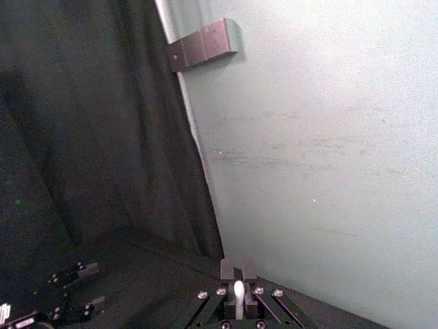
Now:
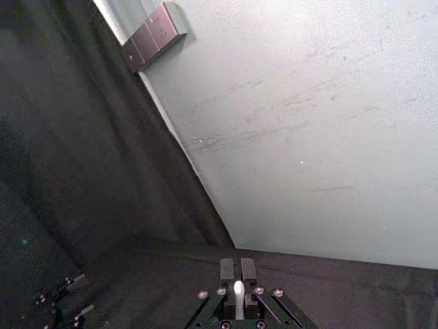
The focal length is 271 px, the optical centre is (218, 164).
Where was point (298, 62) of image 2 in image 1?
[338, 110]
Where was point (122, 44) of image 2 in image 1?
[169, 42]
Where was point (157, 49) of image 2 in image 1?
[205, 57]
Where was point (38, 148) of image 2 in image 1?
[65, 121]
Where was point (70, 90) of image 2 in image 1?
[110, 73]
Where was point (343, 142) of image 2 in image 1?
[359, 194]
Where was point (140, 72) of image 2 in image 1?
[179, 72]
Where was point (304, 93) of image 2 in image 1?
[335, 140]
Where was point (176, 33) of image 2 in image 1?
[229, 49]
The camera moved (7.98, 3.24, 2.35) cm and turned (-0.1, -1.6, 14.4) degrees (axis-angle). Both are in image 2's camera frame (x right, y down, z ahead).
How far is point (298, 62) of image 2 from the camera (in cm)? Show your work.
Match in image 1: (338, 110)
Lens distortion: small
With the camera's turn undone = (338, 110) rotated by (0.1, 1.6, -14.4) degrees = (330, 79)
Parallax in x = 330 - 298 = 32 px
Pixels from centre = 330 - 218 = 112 px
Depth = (focal length * move right - pixels from centre * move ahead) / parallax = (271 * 7.98 - 112 * 2.35) / 32 = (2162.58 - 263.2) / 32 = 1899.38 / 32 = 59.4 cm
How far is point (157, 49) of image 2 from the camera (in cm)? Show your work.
Match in image 1: (205, 57)
Lens distortion: small
With the camera's turn undone = (205, 57) rotated by (0.1, 1.6, -14.4) degrees = (186, 62)
Parallax in x = 186 - 157 = 29 px
Pixels from centre = 186 - 218 = -32 px
Depth = (focal length * move right - pixels from centre * move ahead) / parallax = (271 * 7.98 - (-32) * 2.35) / 29 = (2162.58 - (-75.2)) / 29 = 2237.78 / 29 = 77.2 cm
